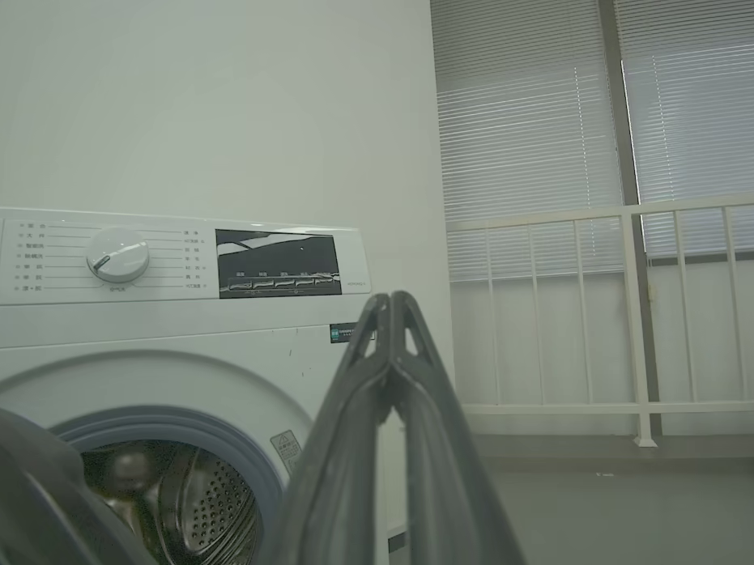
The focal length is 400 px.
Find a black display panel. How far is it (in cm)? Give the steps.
Pixel: (278, 264)
Endpoints: (217, 264), (336, 260)
Apparent size = sqrt((336 - 217)**2 + (264 - 260)**2) = 119 px
True size ~ 14.5 cm
Distance = focal length * true size / apparent size = 400 * 14.5 / 119 = 48.7 cm
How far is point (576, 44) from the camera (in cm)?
142.6
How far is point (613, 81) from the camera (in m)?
1.41
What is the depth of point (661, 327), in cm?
142.3
